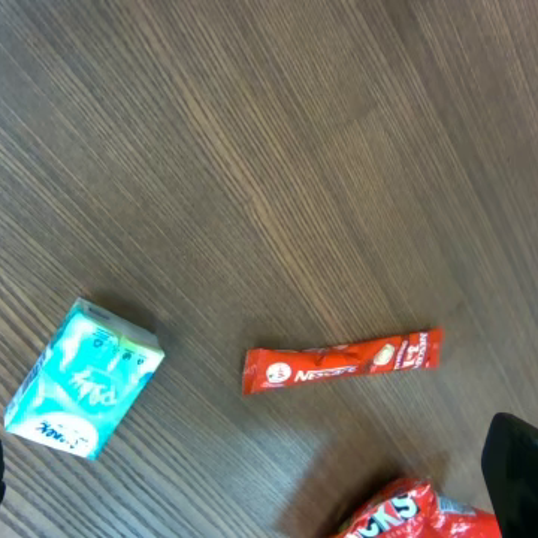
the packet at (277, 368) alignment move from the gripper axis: 2.1 cm right and 11.3 cm down.
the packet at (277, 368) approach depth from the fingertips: 17.1 cm.
